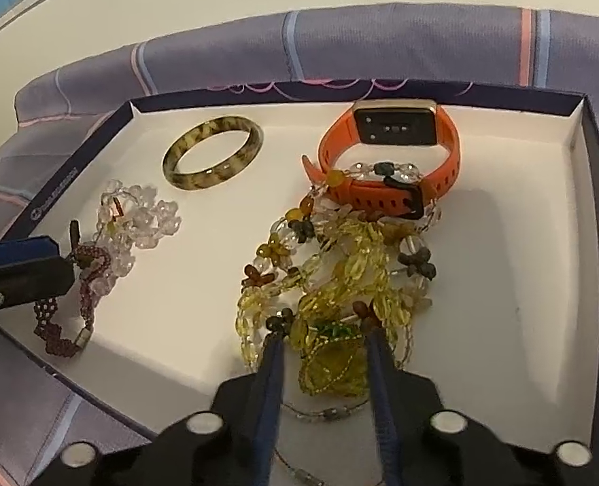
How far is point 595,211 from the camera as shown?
127 millimetres

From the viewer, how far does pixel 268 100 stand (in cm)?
23.5

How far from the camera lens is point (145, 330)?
6.73 inches

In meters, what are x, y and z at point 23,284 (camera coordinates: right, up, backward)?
(-0.119, -0.018, -0.150)

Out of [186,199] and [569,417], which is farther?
[186,199]

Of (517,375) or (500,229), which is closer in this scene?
(517,375)

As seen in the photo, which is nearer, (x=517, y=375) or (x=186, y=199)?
(x=517, y=375)

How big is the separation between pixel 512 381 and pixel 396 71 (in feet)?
0.700

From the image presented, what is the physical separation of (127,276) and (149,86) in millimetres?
244

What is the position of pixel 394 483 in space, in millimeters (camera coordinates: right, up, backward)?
(17, -44, -66)

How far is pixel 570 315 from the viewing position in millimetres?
122

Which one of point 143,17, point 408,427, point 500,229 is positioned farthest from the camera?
point 143,17

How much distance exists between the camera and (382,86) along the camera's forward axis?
0.649 feet

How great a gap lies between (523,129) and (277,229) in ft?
0.423

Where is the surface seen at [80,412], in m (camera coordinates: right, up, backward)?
(-0.096, -0.073, -0.152)

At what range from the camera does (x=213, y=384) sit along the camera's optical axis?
0.476ft

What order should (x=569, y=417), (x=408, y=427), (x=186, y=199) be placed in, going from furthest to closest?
(x=186, y=199), (x=569, y=417), (x=408, y=427)

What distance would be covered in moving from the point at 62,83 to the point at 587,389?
555 mm

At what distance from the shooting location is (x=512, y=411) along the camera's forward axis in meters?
0.109

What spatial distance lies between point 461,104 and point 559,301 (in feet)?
0.350

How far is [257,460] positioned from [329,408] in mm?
59

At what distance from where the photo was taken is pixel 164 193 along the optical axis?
0.233 m

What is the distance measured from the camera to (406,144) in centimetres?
19.9
